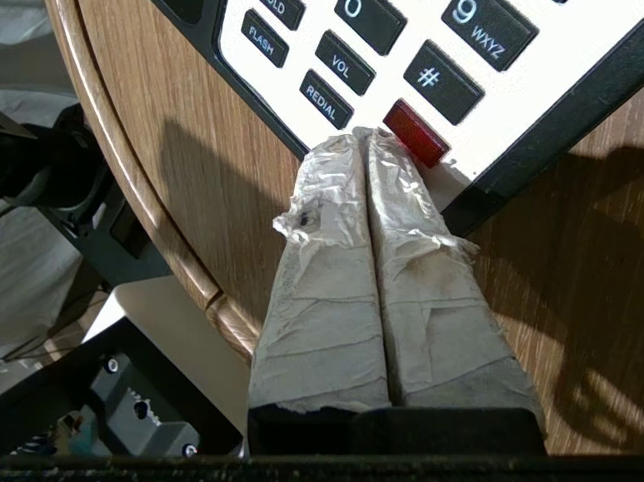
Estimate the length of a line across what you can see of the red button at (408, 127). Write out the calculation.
Actual size ≈ 1.4 cm
Edge pixels: (390, 109), (440, 158)
Apparent size = √((440 − 390)² + (158 − 109)²) = 70 px
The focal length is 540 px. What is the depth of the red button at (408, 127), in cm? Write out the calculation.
Distance from the camera = focal length × actual size / apparent size = 540 × 1.4 / 70 = 10.8 cm
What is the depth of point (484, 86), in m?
0.09
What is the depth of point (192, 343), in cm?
28.1
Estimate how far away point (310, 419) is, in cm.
6.8
